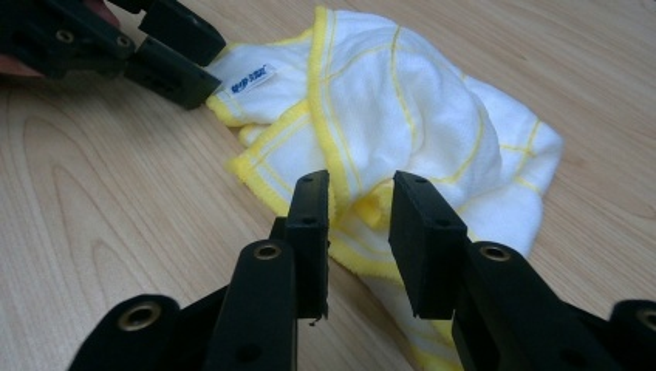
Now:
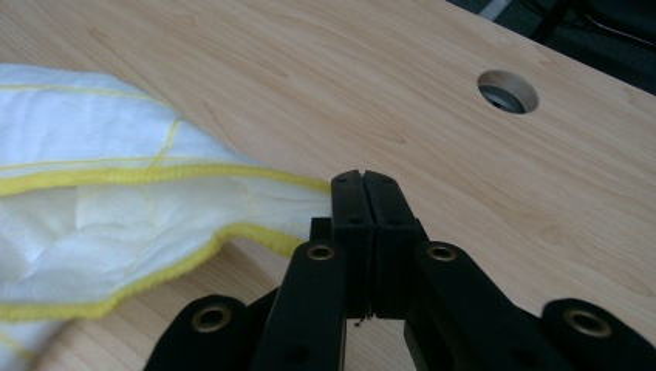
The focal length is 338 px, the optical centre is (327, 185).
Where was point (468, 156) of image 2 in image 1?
out of view
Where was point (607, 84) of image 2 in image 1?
out of view
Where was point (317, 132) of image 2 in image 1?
[568, 115]
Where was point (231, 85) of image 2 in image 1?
[473, 58]
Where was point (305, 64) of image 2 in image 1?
[540, 51]
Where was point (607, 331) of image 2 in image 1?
on the gripper
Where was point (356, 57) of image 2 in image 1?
[591, 53]
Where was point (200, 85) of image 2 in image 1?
[444, 53]
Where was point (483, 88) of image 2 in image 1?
out of view
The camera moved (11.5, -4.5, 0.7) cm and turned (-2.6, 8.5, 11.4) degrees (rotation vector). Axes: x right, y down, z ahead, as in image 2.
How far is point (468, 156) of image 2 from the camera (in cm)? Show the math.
Same point in image 1: out of view, so can't triangulate
Estimated depth ≈ 22.6 cm
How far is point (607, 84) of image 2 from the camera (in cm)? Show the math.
Same point in image 1: out of view, so can't triangulate
Estimated depth ≈ 28.6 cm
